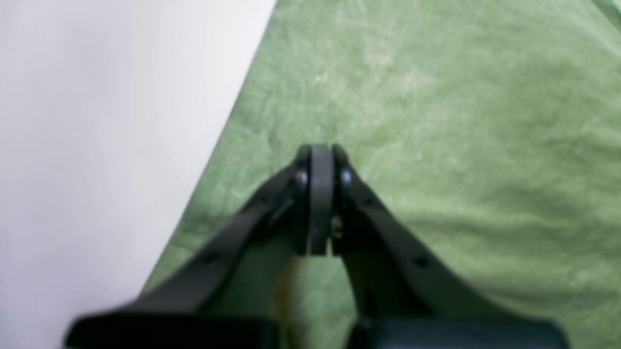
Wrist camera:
Say the depth of the t-shirt at (461, 146). A rough figure will do. Tell me briefly. About 16 centimeters.
Between the spot at pixel (97, 305) and the t-shirt at (461, 146), what's the distance? A rough figure will do. Tell me briefly. I get 22 centimeters.
Does the spot at pixel (263, 204) or the spot at pixel (26, 137) sit farther from the camera? Tell me briefly. That would be the spot at pixel (26, 137).
How much deeper does the spot at pixel (105, 200) sit in the image than the spot at pixel (359, 215)? A rough figure will do. Tell me briefly. It's 5 centimeters farther away.
Tell me the distance between the camera and the spot at pixel (97, 305). A rough figure will do. Tell me briefly. Somewhere near 14 centimeters.
What depth would a depth sensor at the camera report for the spot at pixel (68, 304)? A rough figure will do. Tell me briefly. Roughly 13 centimeters.
